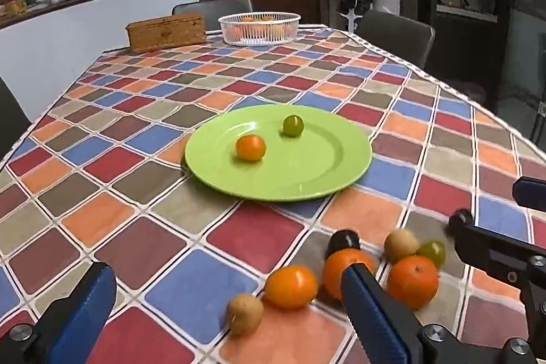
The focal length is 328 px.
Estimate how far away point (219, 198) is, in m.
0.332
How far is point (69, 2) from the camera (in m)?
1.675
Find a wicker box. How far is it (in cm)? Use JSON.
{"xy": [166, 32], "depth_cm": 95.5}
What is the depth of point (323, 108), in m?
0.496
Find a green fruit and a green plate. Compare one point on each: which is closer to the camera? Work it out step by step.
Green fruit: pixel (292, 125), depth: about 40.8 cm
Green plate: pixel (317, 184), depth: about 31.1 cm
Comparison: 31.1 < 40.8
Closer: green plate
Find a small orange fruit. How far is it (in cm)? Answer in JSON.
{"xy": [251, 148], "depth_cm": 36.3}
